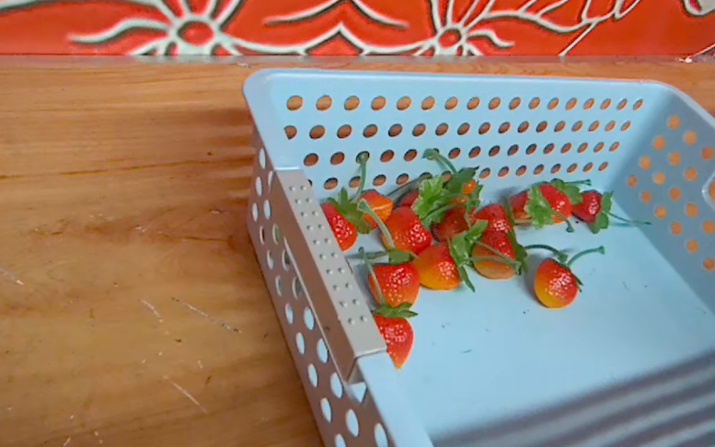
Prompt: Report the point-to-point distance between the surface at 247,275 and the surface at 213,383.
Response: About 59 millimeters.

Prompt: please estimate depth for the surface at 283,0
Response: Roughly 453 millimeters.

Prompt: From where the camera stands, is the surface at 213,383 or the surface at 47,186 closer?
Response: The surface at 213,383 sits closer.

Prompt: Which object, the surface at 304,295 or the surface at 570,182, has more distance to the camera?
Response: I think the surface at 570,182.

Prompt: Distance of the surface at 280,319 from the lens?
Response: Looks like 286 millimeters.

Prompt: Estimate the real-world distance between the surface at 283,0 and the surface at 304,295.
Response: Roughly 268 millimeters.

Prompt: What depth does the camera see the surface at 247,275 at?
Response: About 302 millimeters from the camera.

